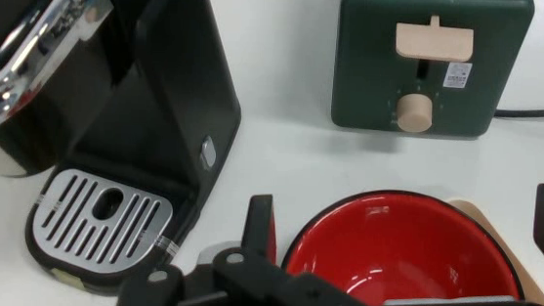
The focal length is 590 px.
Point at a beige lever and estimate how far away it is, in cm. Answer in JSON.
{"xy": [432, 41], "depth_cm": 38.5}
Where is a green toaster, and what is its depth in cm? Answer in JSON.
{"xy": [436, 17], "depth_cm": 39.4}
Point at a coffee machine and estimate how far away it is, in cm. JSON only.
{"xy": [112, 92], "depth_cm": 34.0}
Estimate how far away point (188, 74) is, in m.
0.397
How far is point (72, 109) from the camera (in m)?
0.300
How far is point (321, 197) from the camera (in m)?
0.481
